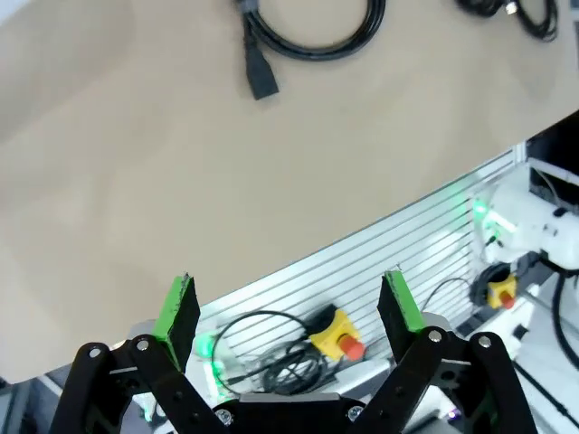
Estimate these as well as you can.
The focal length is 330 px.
The range from the camera to the spot at 402,78 is 33.4 cm.
The distance between the camera and the yellow emergency button near 336,336 comes out to 58.0 cm.
From the viewpoint of this photo, the spot at 230,188 is 32.1 cm away.
In this photo, of the spot at 281,61 and the spot at 412,396, the more distant one is the spot at 281,61.
Between the spot at 340,136 and the spot at 253,286, the one closer to the camera is the spot at 340,136.
